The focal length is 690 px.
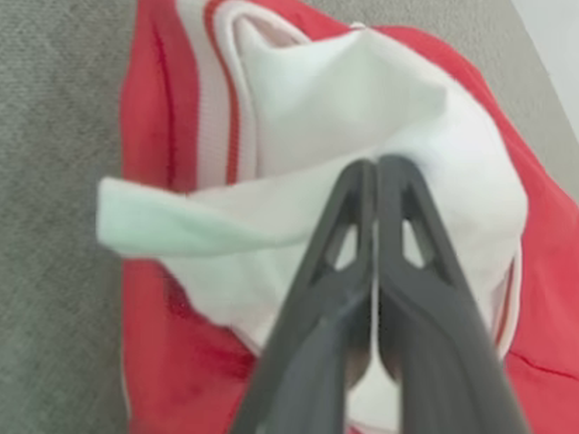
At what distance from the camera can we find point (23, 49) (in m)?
0.142

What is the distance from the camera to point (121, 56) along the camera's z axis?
0.159 meters

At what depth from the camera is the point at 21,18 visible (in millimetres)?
142

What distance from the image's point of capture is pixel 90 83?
6.02 inches

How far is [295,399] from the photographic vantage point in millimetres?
69

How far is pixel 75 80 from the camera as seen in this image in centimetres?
15.0

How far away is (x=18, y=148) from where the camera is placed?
5.55 inches

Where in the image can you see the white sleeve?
(323, 106)

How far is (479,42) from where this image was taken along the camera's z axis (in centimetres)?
34.8
